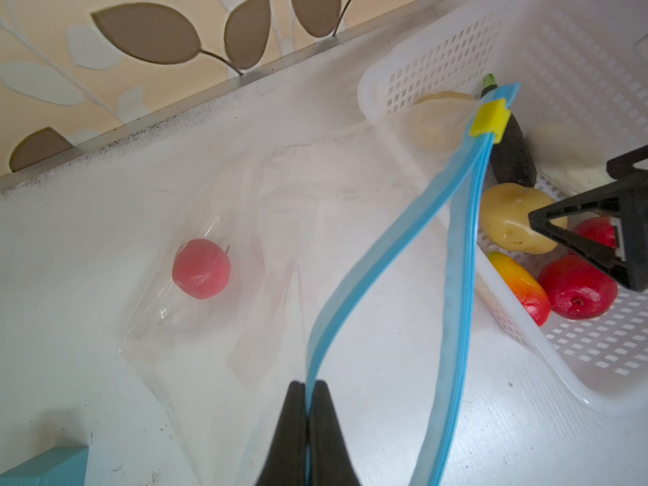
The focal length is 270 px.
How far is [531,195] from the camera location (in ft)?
0.989

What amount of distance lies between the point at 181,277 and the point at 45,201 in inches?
10.42

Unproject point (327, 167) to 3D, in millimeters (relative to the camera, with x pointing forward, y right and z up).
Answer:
(370, 3, 95)

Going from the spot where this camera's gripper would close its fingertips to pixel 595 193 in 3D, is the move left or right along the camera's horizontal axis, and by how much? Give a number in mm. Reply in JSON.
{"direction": "right", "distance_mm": 182}

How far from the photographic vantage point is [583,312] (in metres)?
0.282

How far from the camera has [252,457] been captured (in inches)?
11.65

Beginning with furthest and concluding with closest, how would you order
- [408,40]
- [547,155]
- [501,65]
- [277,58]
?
1. [277,58]
2. [501,65]
3. [547,155]
4. [408,40]

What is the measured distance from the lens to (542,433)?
0.305m

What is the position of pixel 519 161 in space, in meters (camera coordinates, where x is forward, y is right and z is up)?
(0.328, 0.226, 0.089)

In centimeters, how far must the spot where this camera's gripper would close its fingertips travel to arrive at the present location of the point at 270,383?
24.8

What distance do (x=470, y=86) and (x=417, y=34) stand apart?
0.464 feet

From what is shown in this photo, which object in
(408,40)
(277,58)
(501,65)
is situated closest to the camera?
(408,40)

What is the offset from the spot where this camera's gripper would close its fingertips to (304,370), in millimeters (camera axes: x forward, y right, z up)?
(222, -18, -88)

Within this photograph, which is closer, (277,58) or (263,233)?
(263,233)

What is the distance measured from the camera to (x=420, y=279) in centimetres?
34.0

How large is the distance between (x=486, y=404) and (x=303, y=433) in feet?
1.067

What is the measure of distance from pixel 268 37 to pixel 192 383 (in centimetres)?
45.0

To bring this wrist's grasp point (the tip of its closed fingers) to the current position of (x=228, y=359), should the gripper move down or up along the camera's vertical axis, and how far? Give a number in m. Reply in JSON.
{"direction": "down", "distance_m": 0.079}

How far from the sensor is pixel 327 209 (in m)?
0.358

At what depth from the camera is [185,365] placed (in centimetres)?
31.5

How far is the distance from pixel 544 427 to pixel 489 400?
0.194 feet

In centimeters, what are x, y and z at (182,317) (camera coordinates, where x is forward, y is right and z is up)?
(32.7, -17.6, -8.6)

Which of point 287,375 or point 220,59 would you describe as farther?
point 220,59

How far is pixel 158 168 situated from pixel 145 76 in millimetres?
117

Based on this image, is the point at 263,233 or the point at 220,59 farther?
the point at 220,59

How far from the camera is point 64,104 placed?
340 millimetres

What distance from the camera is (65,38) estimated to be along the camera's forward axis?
0.284 meters
